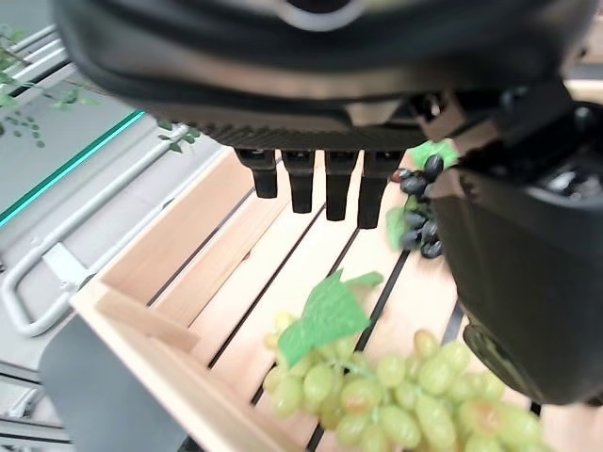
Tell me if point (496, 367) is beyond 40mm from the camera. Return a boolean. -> true
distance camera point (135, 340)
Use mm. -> The depth is 208mm.
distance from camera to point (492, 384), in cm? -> Roughly 19.0cm.
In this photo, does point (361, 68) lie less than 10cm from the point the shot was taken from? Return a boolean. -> true
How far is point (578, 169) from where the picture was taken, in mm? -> Estimated at 50mm.
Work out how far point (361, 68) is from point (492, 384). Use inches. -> roughly 8.6in
